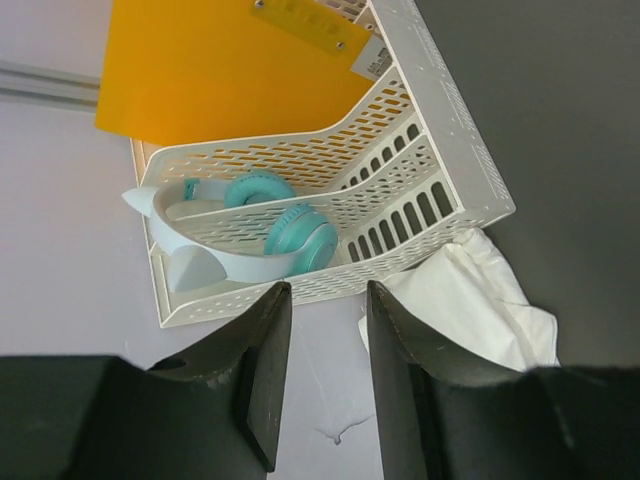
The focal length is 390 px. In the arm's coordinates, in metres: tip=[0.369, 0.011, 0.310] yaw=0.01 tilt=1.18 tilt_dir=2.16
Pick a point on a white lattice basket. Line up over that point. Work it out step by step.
White lattice basket: at (403, 175)
Where the gripper would land: (611, 265)
Offset right in the image ≈ -0.175 m
Offset up in the image ≈ 0.095 m
Image right, in the arm's axes = (cos(yaw), sin(yaw)) = (cos(0.01), sin(0.01)) = (1.000, 0.010)
Image up, in the arm's axes = (-sin(yaw), cos(yaw)) = (-0.010, 1.000)
Move = offset right × image right + offset up × image up = -0.175 × (1.000, 0.010) + 0.095 × (-0.010, 1.000) = (-0.176, 0.093) m
Goal = tip + move = (0.369, 0.011) + (-0.176, 0.093) = (0.193, 0.104) m
Length of the move = √((-0.176)² + 0.093²) = 0.199 m
Lined up before the move (within 0.02 m)? 0.199 ≥ 0.02, so no
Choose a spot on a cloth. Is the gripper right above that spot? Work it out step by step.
Cloth: at (465, 289)
Where the gripper would land: (611, 265)
Offset right in the image ≈ -0.110 m
Offset up in the image ≈ -0.025 m
Image right, in the arm's axes = (cos(yaw), sin(yaw)) = (cos(0.01), sin(0.01)) = (1.000, 0.010)
Image up, in the arm's axes = (-sin(yaw), cos(yaw)) = (-0.010, 1.000)
Move = offset right × image right + offset up × image up = -0.110 × (1.000, 0.010) + (-0.025) × (-0.010, 1.000) = (-0.110, -0.026) m
Goal = tip + move = (0.369, 0.011) + (-0.110, -0.026) = (0.259, -0.015) m
Length of the move = √((-0.110)² + (-0.026)²) = 0.113 m
Lined up (within 0.02 m)? 0.113 ≥ 0.02, so no
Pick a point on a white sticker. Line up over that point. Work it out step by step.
White sticker: at (372, 62)
Where the gripper would land: (611, 265)
Offset right in the image ≈ -0.178 m
Offset up in the image ≈ 0.210 m
Image right, in the arm's axes = (cos(yaw), sin(yaw)) = (cos(0.01), sin(0.01)) = (1.000, 0.010)
Image up, in the arm's axes = (-sin(yaw), cos(yaw)) = (-0.010, 1.000)
Move = offset right × image right + offset up × image up = -0.178 × (1.000, 0.010) + 0.210 × (-0.010, 1.000) = (-0.180, 0.208) m
Goal = tip + move = (0.369, 0.011) + (-0.180, 0.208) = (0.189, 0.219) m
Length of the move = √((-0.180)² + 0.208²) = 0.275 m
Lined up before the move (within 0.02 m)? 0.275 ≥ 0.02, so no
